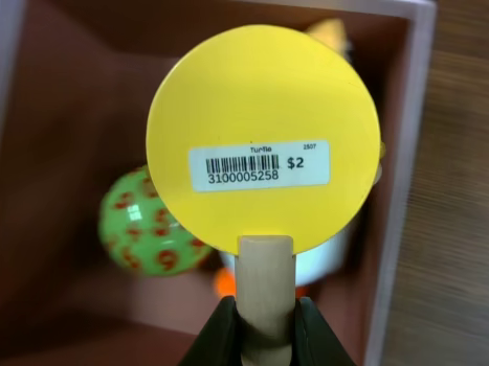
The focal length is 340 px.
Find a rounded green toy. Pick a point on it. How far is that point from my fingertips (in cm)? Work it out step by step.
Where the fingertips would meet: pixel (272, 311), depth ~ 9.5 cm
Rounded green toy: pixel (149, 244), depth ~ 17.2 cm
Forward = object depth - fingertip depth = 17.2 - 9.5 = 7.7 cm
Right of the fingertips ~ -6.3 cm
Down from the fingertips ~ -0.6 cm
Distance = sqrt(forward**2 + right**2 + down**2) = sqrt(7.7**2 + (-6.3)**2 + (-0.6)**2) = 10.0 cm
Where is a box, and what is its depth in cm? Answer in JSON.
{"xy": [49, 314], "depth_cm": 21.7}
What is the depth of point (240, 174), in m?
0.071
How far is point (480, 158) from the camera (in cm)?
21.5
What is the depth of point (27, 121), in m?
0.177
